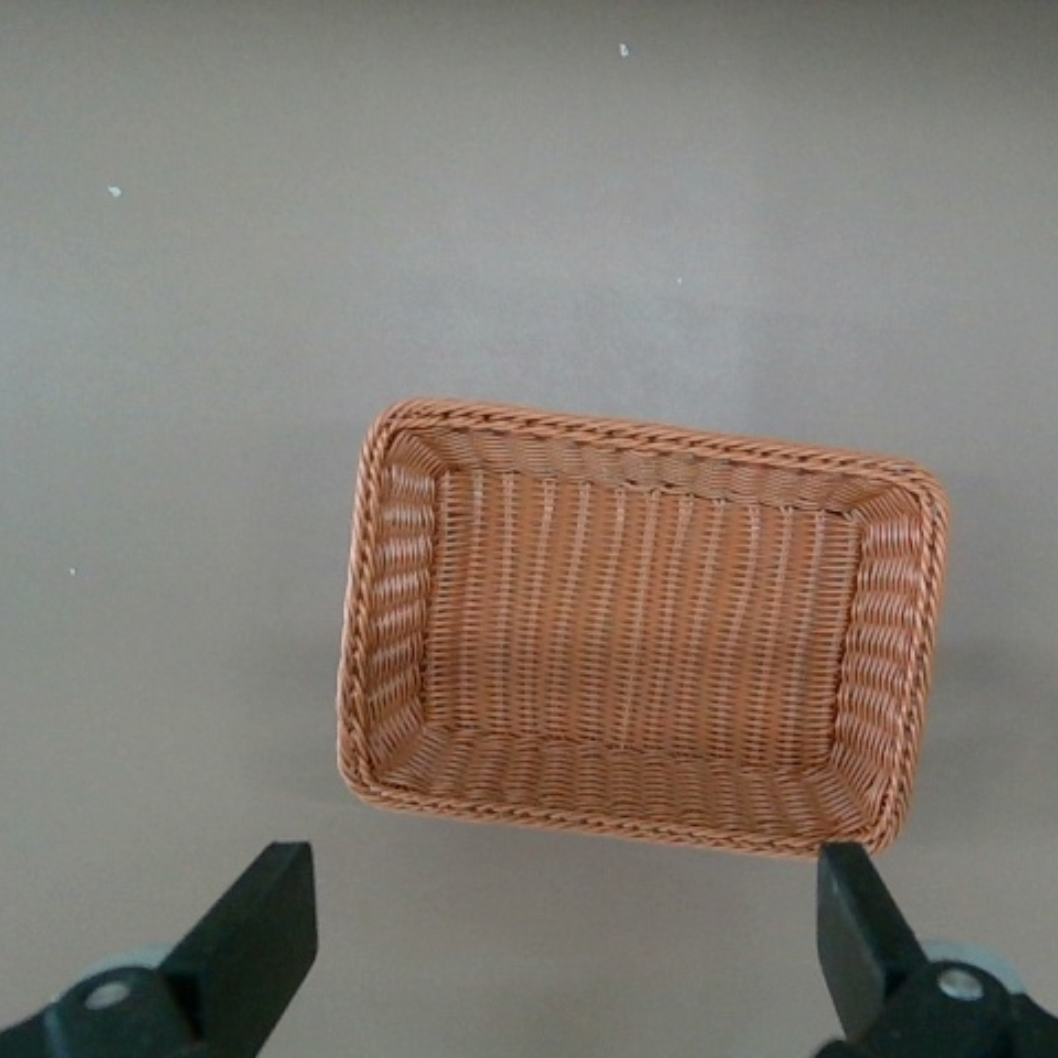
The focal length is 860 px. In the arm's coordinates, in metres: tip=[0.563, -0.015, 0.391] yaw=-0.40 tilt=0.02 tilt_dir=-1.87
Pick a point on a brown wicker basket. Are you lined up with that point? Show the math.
Brown wicker basket: pixel (638, 629)
Where the gripper would land: (605, 568)
Gap right in the picture ≈ 0.021 m
Gap up in the picture ≈ -0.041 m
Picture right, in the arm's axes = (cos(yaw), sin(yaw)) = (cos(-0.40), sin(-0.40)) = (0.921, -0.389)
Picture up, in the arm's axes = (-sin(yaw), cos(yaw)) = (0.389, 0.921)
Move = gap right * picture right + gap up * picture up = 0.021 * (0.921, -0.389) + (-0.041) * (0.389, 0.921) = (0.003, -0.046) m
Target = tip + move = (0.563, -0.015) + (0.003, -0.046) = (0.566, -0.061) m
Distance to move = sqrt(0.003^2 + (-0.046)^2) = 0.046 m
Lined up (within 0.02 m)? 0.046 >= 0.02, so no
